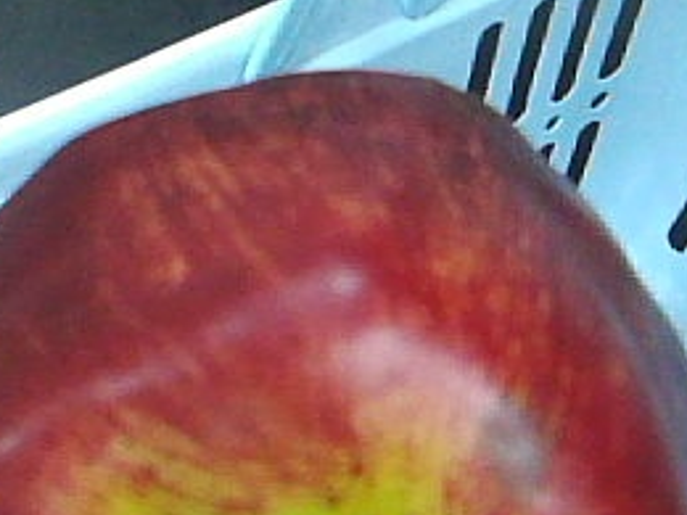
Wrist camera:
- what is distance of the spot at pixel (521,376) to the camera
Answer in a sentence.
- The z-distance from the camera to the spot at pixel (521,376) is 0.093 meters.
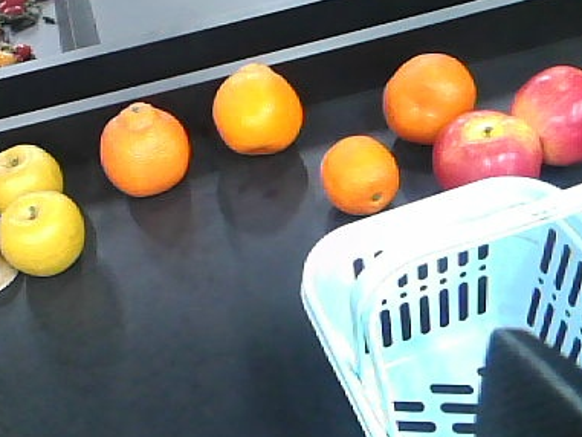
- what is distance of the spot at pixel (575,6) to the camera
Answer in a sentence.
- The z-distance from the camera to the spot at pixel (575,6) is 0.865 meters.
